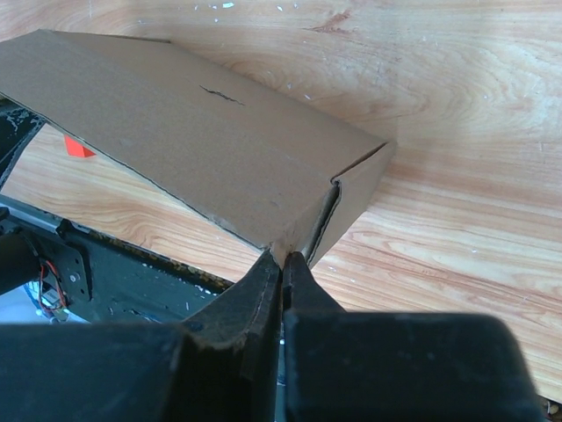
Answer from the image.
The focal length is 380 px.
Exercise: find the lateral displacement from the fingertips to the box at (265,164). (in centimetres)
left by 0.7 cm
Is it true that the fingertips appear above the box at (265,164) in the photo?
no
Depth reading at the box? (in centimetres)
14.9 cm
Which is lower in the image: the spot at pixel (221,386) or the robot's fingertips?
the spot at pixel (221,386)
